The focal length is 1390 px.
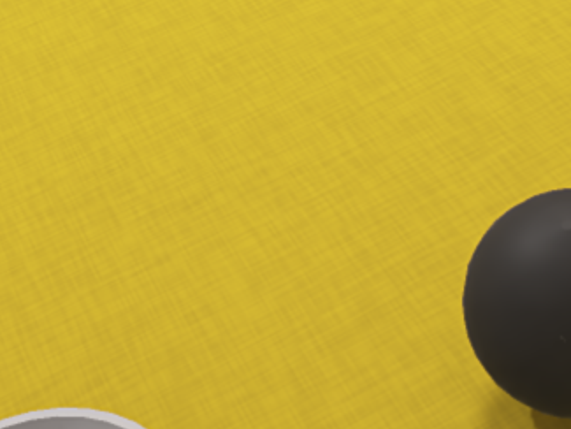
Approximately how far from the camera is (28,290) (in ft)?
1.65

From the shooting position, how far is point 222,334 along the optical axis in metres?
0.47

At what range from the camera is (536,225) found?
1.261 feet

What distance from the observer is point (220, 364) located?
46.2cm

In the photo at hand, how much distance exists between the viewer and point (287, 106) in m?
0.54

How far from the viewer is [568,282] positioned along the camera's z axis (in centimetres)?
37.3

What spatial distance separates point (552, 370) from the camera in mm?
378

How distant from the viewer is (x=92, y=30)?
0.60 meters
